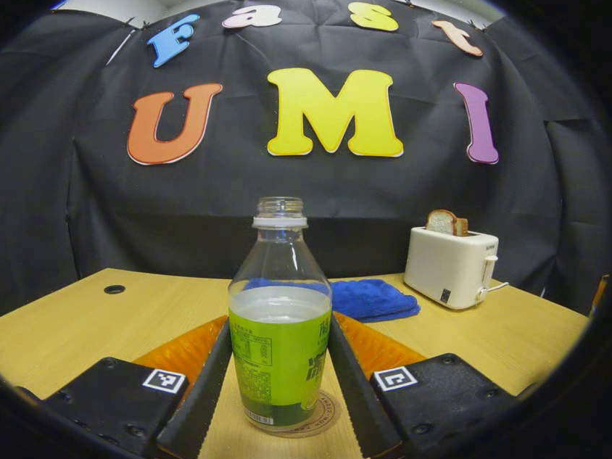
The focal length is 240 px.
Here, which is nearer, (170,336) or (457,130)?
(170,336)

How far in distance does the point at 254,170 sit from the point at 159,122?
0.331m

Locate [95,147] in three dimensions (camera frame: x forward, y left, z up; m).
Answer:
(0.438, 0.626, 0.283)

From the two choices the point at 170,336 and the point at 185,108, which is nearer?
the point at 170,336

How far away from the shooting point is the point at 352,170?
1.609 feet

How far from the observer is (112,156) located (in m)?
0.457

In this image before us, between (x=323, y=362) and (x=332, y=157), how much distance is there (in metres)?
0.459

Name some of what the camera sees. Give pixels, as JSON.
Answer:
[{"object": "round cork coaster", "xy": [323, 415]}, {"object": "clear uncapped water bottle", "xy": [280, 350]}]

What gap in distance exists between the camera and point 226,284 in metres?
0.482

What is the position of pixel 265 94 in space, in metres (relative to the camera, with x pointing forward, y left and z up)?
(0.475, 0.088, 0.377)

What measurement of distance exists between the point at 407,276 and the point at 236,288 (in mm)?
483

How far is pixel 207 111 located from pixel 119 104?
351 millimetres

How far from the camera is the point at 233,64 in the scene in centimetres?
47.0

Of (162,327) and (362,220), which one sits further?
(362,220)

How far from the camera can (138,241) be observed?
0.491 metres

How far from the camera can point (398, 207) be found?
0.507m

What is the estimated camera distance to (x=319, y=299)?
4.47 inches

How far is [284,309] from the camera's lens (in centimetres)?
10.4
